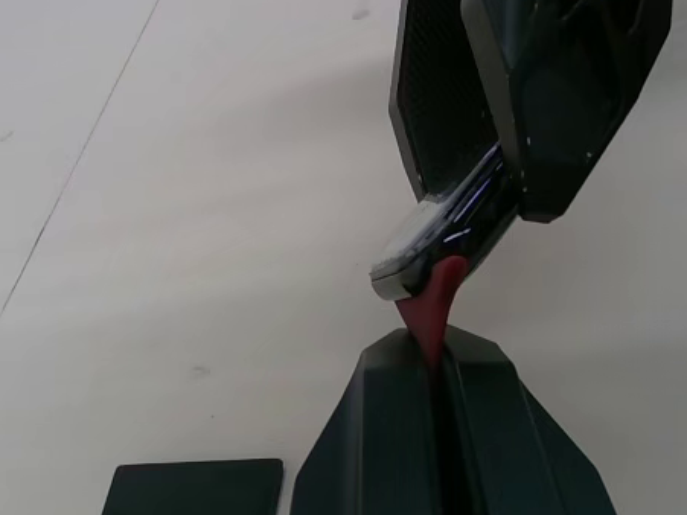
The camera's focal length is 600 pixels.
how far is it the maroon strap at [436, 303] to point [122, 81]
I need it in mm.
305 mm
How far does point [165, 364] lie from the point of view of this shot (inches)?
7.8 in
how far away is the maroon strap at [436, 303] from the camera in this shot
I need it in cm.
8.1 cm
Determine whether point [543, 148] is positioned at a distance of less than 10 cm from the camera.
Yes
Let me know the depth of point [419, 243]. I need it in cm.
8.3 cm
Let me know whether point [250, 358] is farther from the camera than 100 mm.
Yes
